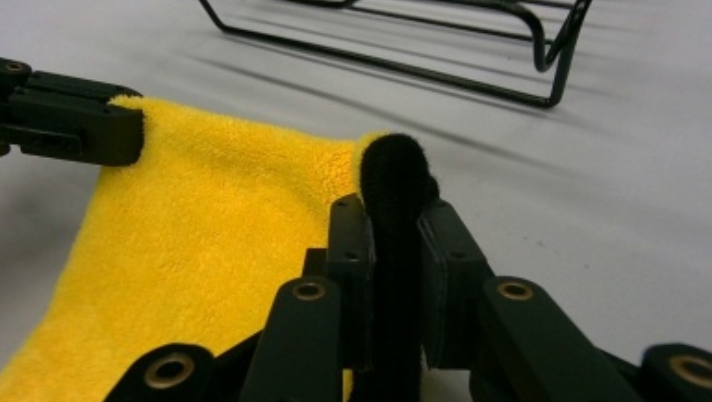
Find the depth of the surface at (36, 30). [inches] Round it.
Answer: 13 in
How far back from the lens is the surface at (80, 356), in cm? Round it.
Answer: 13 cm
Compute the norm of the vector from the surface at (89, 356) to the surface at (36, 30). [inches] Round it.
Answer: 12 in
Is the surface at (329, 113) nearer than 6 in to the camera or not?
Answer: no
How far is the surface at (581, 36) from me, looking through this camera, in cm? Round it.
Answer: 17 cm
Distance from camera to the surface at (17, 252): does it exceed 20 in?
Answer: no
